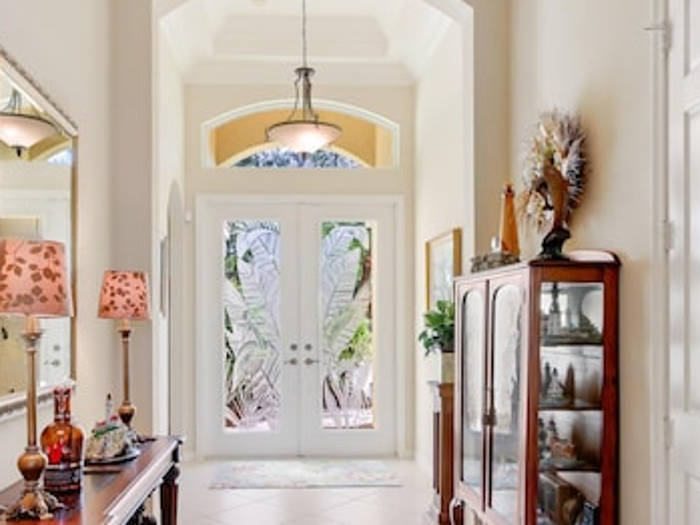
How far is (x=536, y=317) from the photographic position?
2.66 metres

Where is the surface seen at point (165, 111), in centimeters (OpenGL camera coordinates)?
(-145, 117, -529)

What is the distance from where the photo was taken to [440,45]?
551 cm

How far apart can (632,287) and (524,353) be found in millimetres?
462

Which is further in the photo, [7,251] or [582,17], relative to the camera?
[582,17]

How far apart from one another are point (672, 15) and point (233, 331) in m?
4.69

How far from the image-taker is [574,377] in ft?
9.37

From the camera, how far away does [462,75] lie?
4629 millimetres

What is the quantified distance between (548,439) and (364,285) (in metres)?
3.84

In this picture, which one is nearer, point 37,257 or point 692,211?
point 37,257

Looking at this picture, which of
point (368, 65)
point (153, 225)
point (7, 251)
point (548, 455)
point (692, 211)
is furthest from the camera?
point (368, 65)

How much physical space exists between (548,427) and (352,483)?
2.92 meters

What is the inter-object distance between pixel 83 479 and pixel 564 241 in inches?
86.8

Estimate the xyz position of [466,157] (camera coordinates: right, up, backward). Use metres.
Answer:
(0.66, 0.59, -4.02)

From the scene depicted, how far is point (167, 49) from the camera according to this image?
5.51m

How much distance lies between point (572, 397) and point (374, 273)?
150 inches

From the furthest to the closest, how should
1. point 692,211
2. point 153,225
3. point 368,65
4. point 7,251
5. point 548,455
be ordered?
point 368,65
point 153,225
point 548,455
point 692,211
point 7,251

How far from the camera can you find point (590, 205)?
3.01 meters

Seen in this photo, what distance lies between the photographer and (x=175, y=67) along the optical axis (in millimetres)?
5899

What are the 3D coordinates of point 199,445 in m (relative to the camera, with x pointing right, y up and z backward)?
(-1.44, -1.75, -6.20)

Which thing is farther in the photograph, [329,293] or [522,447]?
[329,293]

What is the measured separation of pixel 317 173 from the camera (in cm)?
650

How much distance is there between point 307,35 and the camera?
19.6 feet
